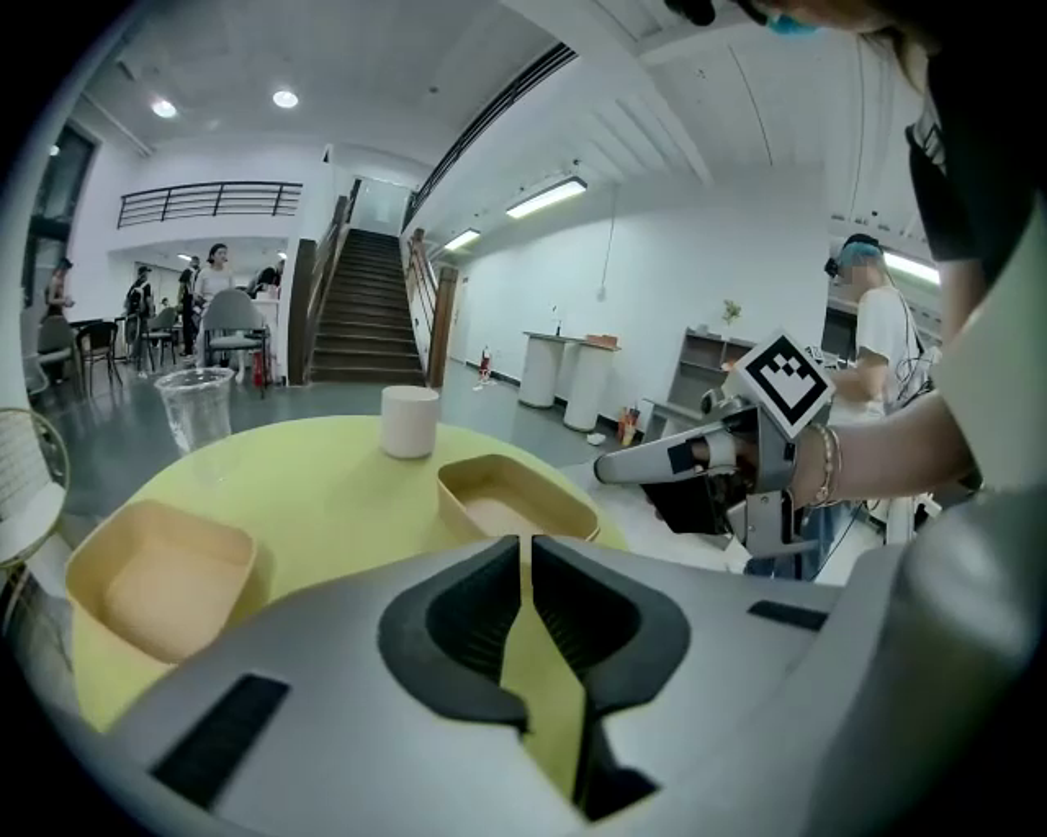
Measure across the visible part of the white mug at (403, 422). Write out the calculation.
Real span ≈ 8.2 cm
Opposite edges: (380, 422), (437, 422)
Apparent span = 437 - 380 = 57 px
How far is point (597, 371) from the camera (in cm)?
193.7
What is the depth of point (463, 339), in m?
4.818
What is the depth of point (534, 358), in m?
2.475
